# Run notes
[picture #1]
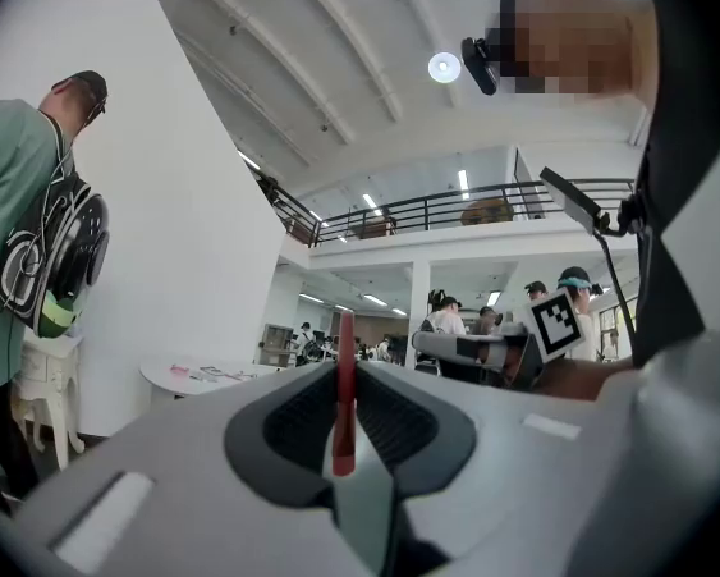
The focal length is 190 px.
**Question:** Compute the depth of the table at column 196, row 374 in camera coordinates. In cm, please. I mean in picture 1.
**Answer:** 81 cm.

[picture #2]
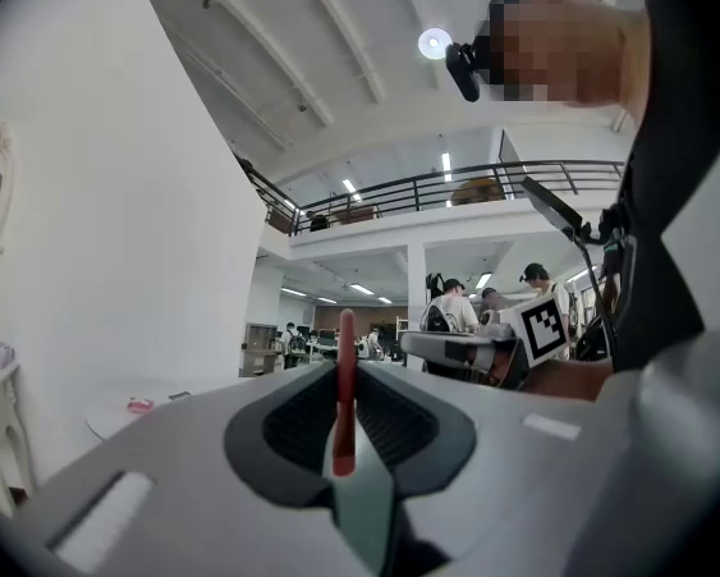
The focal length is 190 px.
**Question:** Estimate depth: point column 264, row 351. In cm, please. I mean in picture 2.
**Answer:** 424 cm.

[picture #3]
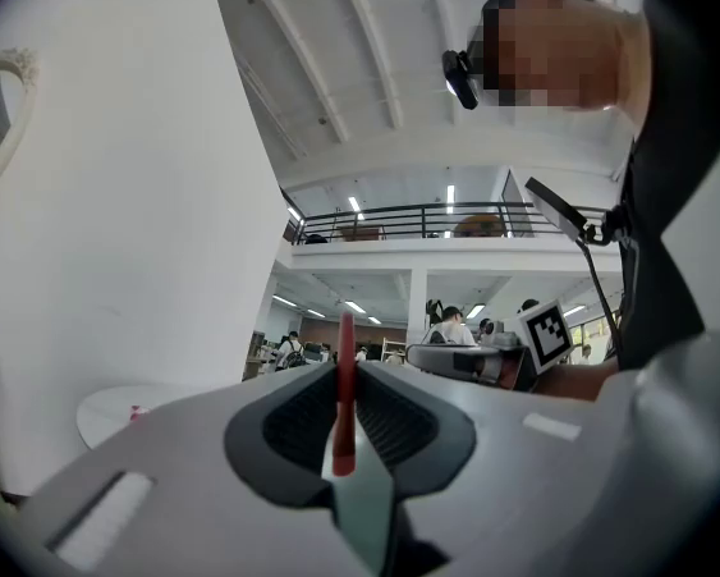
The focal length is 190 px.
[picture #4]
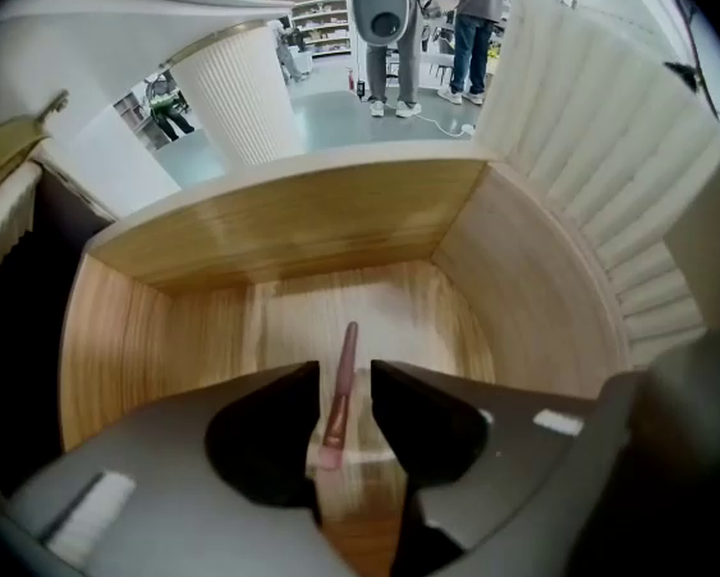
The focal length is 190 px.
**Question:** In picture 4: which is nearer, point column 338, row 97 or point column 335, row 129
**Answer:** Point column 335, row 129.

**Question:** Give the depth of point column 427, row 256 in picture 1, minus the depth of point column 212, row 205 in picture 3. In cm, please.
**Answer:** 205 cm.

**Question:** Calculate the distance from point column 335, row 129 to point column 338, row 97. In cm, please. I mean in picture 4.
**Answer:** 70 cm.

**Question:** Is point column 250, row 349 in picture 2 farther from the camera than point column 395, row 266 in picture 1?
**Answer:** Yes.

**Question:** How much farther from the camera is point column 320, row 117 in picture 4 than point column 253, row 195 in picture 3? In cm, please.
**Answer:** 21 cm.

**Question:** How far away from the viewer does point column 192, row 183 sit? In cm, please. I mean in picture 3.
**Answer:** 67 cm.

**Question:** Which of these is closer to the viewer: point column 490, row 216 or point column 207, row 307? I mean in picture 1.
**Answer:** Point column 207, row 307.

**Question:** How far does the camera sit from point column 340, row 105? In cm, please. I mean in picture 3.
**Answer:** 361 cm.

